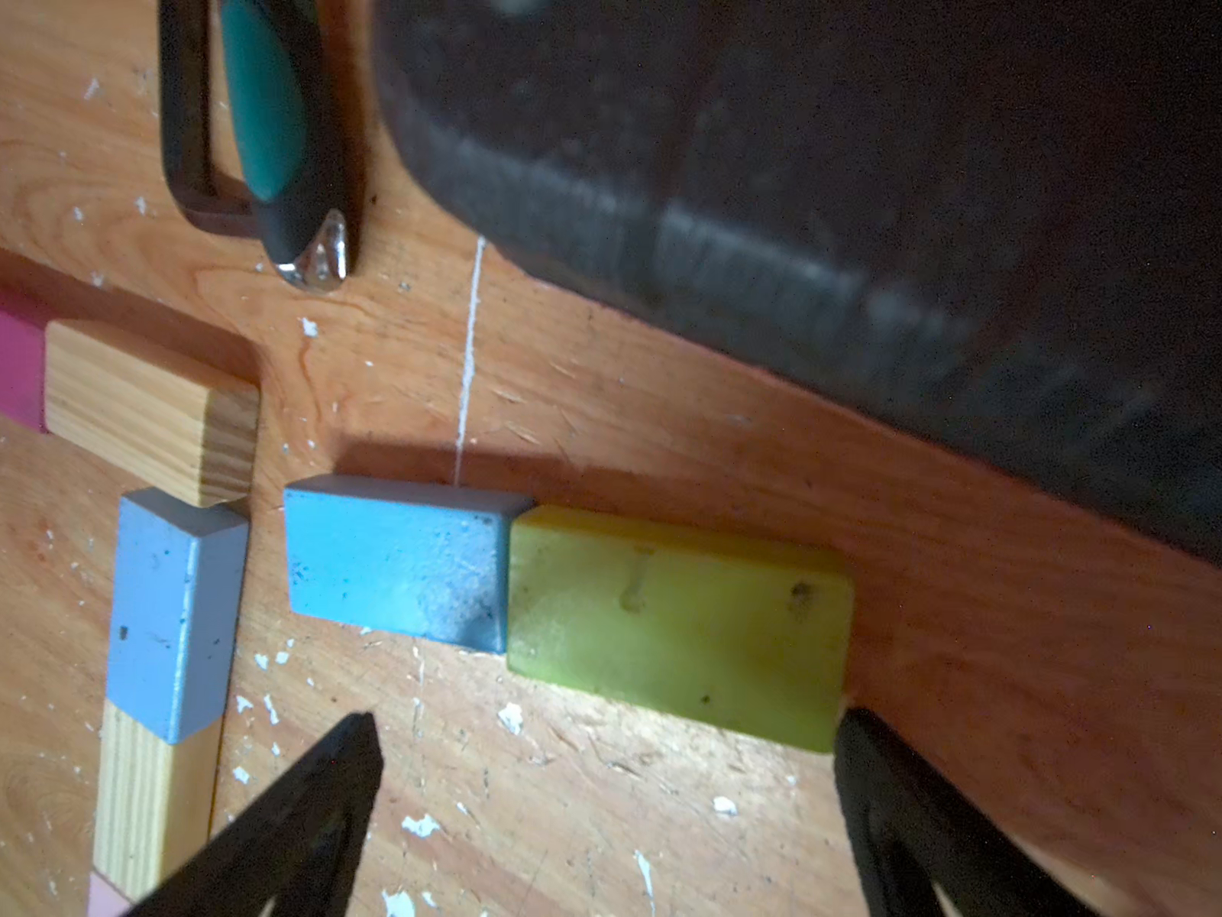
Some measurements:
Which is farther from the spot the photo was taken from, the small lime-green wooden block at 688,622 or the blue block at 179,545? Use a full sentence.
Seen from the camera, of the small lime-green wooden block at 688,622 and the blue block at 179,545 the further one is the blue block.
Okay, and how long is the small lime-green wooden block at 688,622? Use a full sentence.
The actual length of the small lime-green wooden block at 688,622 is close to 61 millimetres.
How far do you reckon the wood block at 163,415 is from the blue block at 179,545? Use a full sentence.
From the wood block at 163,415 to the blue block at 179,545 it is 31 millimetres.
